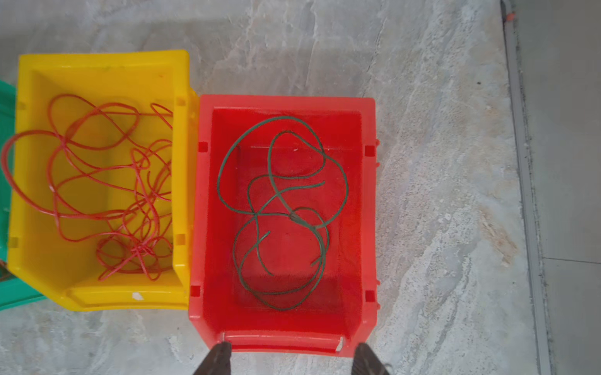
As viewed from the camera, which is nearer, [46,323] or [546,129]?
[46,323]

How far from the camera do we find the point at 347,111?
18.4 cm

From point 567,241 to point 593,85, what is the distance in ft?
0.443

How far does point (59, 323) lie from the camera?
0.764 ft

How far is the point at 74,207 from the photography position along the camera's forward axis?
20.7 centimetres

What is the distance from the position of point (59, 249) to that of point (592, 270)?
463 mm

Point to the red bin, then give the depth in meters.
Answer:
[282, 342], 0.200 meters

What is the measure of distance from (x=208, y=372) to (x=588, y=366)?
36.6cm

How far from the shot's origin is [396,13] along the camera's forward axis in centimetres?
28.2

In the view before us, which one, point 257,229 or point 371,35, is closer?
point 257,229

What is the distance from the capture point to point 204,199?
0.173 m

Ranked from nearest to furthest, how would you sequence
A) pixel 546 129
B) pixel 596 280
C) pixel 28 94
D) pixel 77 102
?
pixel 28 94, pixel 77 102, pixel 596 280, pixel 546 129

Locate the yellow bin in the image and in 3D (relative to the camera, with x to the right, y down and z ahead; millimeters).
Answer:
(101, 298), at (-164, 85, 200)

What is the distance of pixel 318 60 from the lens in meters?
0.273

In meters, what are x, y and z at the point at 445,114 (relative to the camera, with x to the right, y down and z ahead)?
(0.143, -0.066, 0.269)

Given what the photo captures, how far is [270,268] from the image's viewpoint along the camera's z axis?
242 mm

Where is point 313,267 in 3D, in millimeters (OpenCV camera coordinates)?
(11, 72, 243)

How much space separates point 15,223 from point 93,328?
0.124 meters

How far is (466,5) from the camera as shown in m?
0.285
